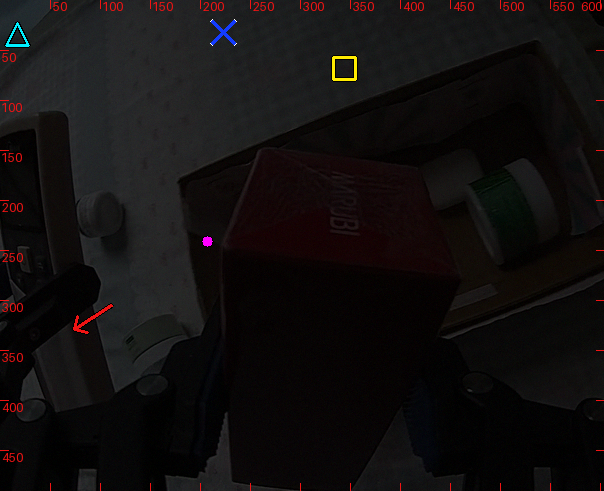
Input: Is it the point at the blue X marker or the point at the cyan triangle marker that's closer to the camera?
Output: The point at the blue X marker sits closer.
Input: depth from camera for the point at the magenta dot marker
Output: Around 343 millimeters.
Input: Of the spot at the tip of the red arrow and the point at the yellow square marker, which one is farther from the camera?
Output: The point at the yellow square marker sits farther back.
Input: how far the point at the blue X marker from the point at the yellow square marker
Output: approx 173 millimeters
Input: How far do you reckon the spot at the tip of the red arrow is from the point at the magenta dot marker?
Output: roughly 208 millimeters
